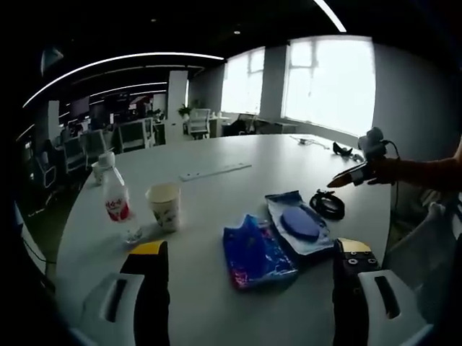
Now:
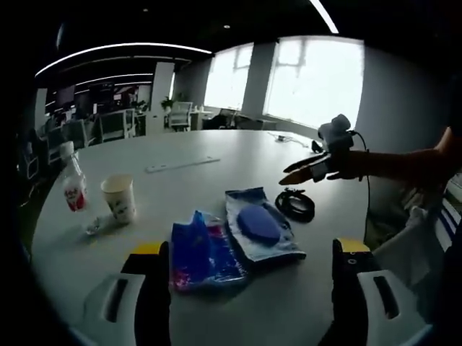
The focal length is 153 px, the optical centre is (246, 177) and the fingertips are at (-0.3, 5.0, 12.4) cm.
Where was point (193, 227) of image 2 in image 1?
[244, 230]
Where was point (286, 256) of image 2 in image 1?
[327, 250]
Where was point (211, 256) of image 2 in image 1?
[267, 254]
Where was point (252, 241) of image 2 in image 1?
[297, 239]
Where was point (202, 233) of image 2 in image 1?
[254, 234]
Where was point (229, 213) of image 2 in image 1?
[273, 215]
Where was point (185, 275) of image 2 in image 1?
[242, 274]
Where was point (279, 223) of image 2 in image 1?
[316, 222]
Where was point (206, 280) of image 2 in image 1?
[265, 275]
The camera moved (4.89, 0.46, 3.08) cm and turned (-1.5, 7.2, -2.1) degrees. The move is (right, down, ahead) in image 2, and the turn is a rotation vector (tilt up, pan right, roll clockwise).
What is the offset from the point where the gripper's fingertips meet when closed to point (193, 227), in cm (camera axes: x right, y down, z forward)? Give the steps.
Same point in image 1: (244, 230)
Lens distortion: too large to triangulate
Depth by eye ≈ 24.4 cm
Right of the camera ≈ -9.2 cm
Down from the camera ≈ 8.6 cm
From the fingertips = (right, down, depth) - fingertips = (-9.2, 8.6, 24.4) - (-0.3, 5.0, 12.4) = (-8.9, 3.6, 12.0) cm
Is that point where the fingertips would close? no
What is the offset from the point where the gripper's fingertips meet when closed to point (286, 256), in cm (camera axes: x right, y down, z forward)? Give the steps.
Same point in image 1: (327, 250)
Lens distortion: too large to triangulate
Depth by eye ≈ 21.5 cm
Right of the camera ≈ 6.4 cm
Down from the camera ≈ 12.7 cm
From the fingertips = (right, down, depth) - fingertips = (6.4, 12.7, 21.5) - (-0.3, 5.0, 12.4) = (6.7, 7.7, 9.1) cm
Is that point where the fingertips would close? no
